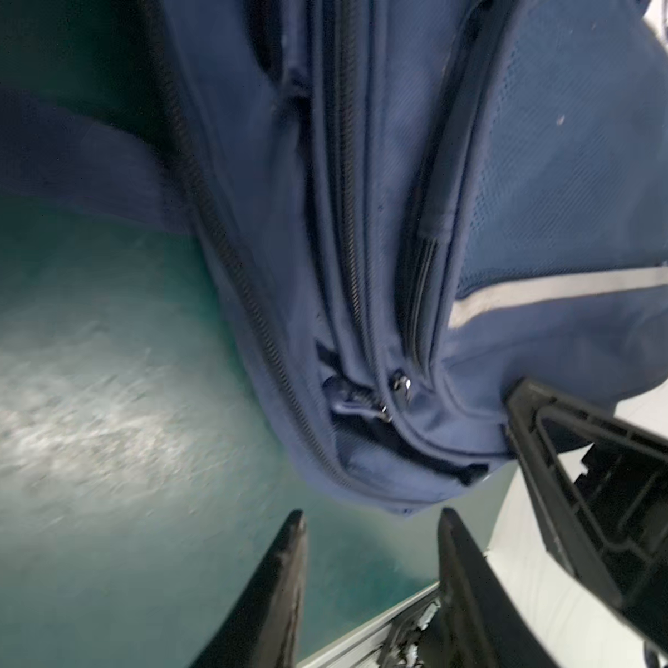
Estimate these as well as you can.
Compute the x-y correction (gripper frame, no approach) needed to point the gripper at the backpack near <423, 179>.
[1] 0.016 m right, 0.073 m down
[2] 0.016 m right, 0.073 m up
[2]
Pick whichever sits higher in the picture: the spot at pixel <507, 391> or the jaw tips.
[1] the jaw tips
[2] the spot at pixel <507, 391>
[2]
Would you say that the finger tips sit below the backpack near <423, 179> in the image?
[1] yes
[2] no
[1]
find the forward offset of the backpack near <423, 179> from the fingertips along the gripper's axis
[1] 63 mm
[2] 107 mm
[1]
